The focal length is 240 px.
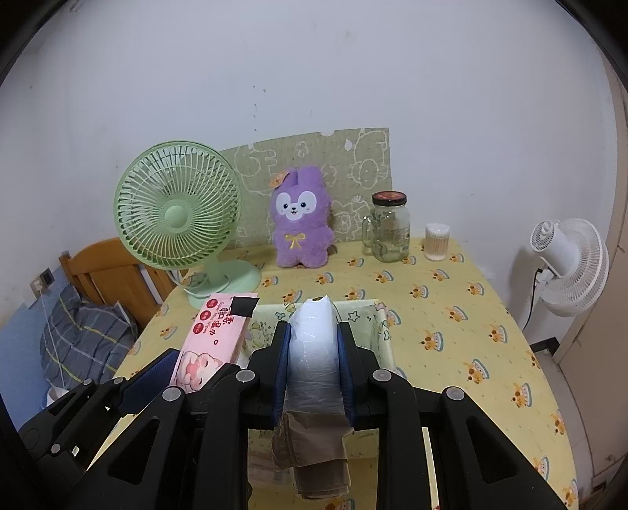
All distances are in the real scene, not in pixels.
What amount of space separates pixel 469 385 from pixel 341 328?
9.93 inches

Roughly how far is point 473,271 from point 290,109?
1.738 ft

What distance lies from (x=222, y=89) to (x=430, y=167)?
52.9 cm

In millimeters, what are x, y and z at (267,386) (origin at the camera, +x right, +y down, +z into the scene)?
(-15, 40, 74)

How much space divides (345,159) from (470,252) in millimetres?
436

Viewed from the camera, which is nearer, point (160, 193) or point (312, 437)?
point (312, 437)

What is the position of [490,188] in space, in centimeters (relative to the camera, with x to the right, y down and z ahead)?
(47.2, -21.2, 48.7)

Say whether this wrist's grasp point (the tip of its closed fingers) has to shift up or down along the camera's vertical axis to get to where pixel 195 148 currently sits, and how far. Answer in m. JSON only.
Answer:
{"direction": "up", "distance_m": 0.212}

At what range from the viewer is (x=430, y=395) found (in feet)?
0.23

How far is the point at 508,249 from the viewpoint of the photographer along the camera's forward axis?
564 mm

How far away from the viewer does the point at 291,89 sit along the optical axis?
427 millimetres

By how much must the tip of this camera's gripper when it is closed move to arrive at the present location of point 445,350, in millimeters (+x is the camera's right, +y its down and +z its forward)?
(185, 78, 159)

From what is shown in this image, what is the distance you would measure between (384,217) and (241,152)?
363 millimetres

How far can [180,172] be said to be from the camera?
0.976ft

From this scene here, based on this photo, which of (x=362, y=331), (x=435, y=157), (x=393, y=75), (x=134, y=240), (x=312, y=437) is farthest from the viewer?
(x=435, y=157)

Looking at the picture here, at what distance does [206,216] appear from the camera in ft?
1.10

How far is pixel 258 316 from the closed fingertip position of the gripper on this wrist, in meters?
0.17

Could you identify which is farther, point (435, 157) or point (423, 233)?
point (423, 233)

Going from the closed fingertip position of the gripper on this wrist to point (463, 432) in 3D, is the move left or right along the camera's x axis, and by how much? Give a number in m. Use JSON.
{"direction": "right", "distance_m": 0.041}

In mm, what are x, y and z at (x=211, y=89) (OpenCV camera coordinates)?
(-242, -431, 426)

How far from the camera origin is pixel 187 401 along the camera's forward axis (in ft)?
0.21

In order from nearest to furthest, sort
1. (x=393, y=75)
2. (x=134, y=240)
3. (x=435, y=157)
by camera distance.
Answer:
(x=134, y=240) → (x=393, y=75) → (x=435, y=157)

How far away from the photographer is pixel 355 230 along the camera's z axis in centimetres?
59.6

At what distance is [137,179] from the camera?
270 mm

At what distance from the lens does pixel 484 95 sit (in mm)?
361

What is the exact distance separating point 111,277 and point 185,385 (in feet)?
3.20
